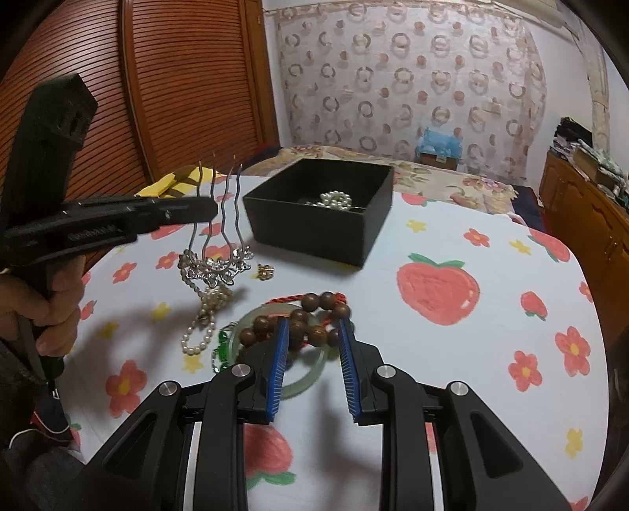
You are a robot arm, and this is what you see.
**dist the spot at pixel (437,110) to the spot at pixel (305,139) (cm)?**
Roughly 127 centimeters.

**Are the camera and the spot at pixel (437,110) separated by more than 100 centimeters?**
Yes.

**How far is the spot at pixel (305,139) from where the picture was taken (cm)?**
The spot at pixel (305,139) sits about 213 centimeters away.

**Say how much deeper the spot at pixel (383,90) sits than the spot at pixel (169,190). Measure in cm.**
By about 88 centimeters.

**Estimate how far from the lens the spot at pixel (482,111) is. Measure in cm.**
That's 124 centimeters.

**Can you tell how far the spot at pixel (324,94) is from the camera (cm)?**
Around 175 centimeters.

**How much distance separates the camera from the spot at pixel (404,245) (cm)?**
Close to 24 centimeters.

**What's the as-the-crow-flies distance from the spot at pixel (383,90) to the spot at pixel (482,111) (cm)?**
I'd say 83 centimeters.

